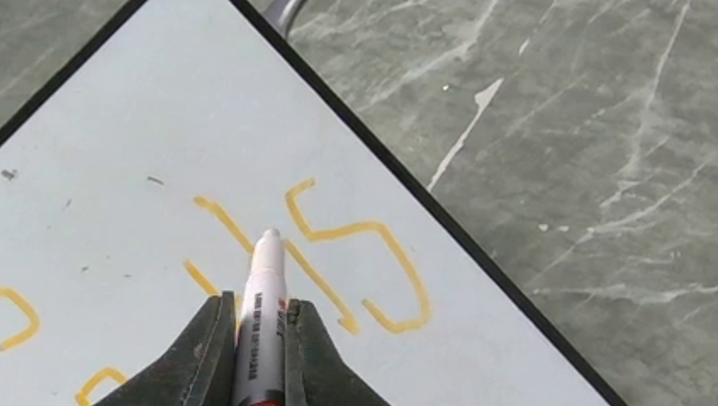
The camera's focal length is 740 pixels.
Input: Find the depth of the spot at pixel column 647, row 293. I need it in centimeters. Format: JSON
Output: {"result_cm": 37.6}
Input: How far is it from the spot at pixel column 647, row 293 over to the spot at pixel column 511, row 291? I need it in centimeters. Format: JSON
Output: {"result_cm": 9.0}
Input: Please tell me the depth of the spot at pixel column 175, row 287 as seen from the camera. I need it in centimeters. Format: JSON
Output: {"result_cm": 30.7}
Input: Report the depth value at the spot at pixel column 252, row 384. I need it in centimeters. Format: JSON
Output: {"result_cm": 11.3}
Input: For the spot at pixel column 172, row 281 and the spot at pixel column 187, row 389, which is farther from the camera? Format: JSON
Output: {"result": "spot at pixel column 172, row 281"}
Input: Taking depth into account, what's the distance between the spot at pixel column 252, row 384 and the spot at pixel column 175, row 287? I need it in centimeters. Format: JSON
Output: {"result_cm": 20.3}
